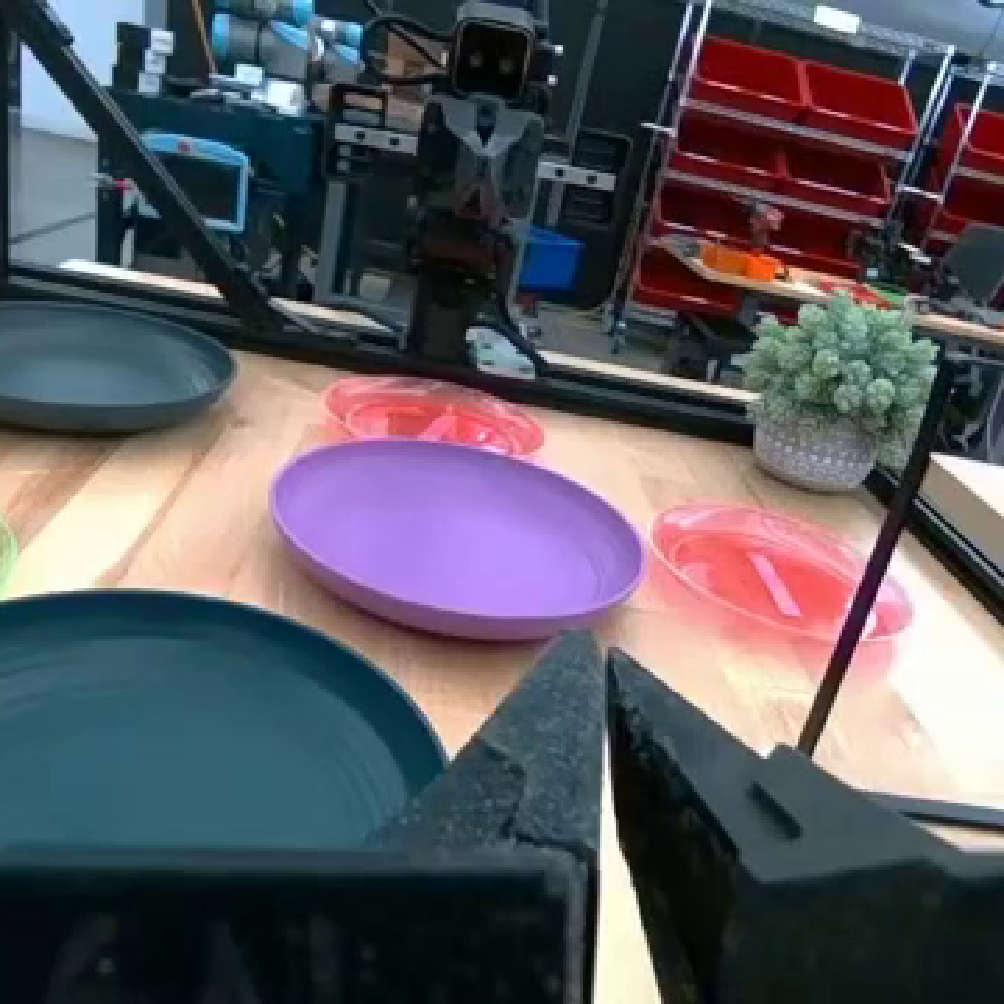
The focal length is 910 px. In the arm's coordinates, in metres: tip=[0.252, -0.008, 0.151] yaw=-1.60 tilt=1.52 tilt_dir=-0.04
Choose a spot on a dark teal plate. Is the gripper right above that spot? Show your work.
Dark teal plate: at (79, 720)
Spot straight below the gripper: below the picture
Error right in the picture ≈ -0.123 m
Error up in the picture ≈ 0.150 m
Picture right, in the arm's axes = (cos(yaw), sin(yaw)) = (cos(-1.60), sin(-1.60)) = (-0.029, -1.000)
Picture up, in the arm's axes = (-sin(yaw), cos(yaw)) = (1.000, -0.029)
Move = error right × picture right + error up × picture up = -0.123 × (-0.029, -1.000) + 0.150 × (1.000, -0.029) = (0.154, 0.119) m
Goal = tip + move = (0.252, -0.008) + (0.154, 0.119) = (0.406, 0.111) m
Distance to move = √(0.154² + 0.119²) = 0.195 m
Lined up (within 0.02 m)? 0.195 ≥ 0.02, so no
